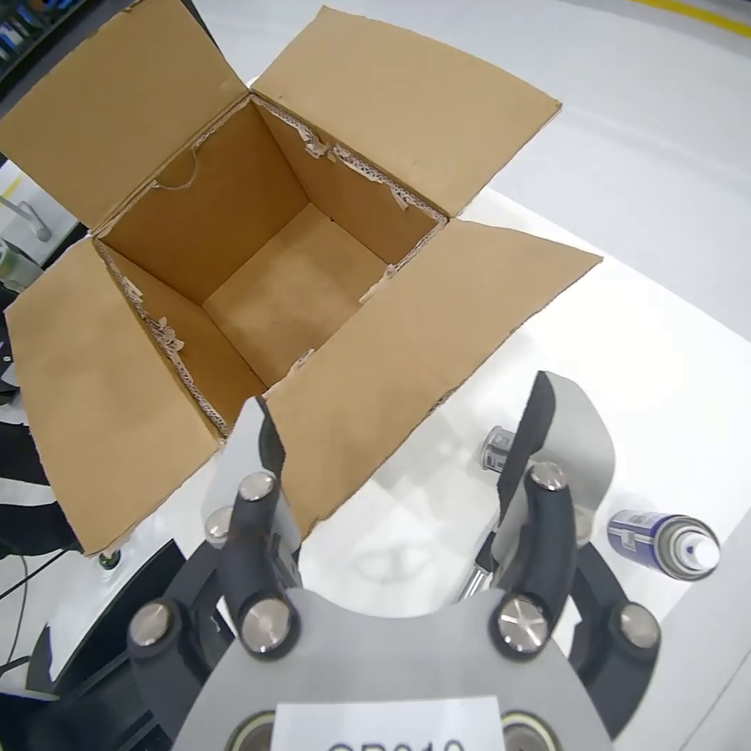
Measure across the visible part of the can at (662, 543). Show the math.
Real size: about 4.0 cm
Opposite edges: (654, 569), (672, 513)
Size in pixels = sqrt((672 - 654)^2 + (569 - 513)^2) = 59 px
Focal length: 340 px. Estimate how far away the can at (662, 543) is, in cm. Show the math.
Distance = focal length * real size / size in pixels = 340 * 4.0 / 59 = 23.1 cm
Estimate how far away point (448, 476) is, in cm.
35.8
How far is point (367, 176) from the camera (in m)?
0.298
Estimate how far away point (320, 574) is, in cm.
35.6
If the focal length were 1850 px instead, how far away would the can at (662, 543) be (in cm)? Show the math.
Distance = focal length * real size / size in pixels = 1850 * 4.0 / 59 = 125.4 cm
